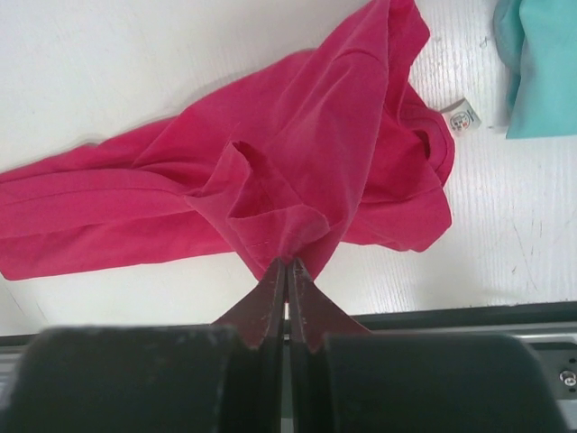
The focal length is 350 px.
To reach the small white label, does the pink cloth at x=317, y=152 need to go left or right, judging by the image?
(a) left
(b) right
(b) right
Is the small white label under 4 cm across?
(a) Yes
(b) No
(a) Yes
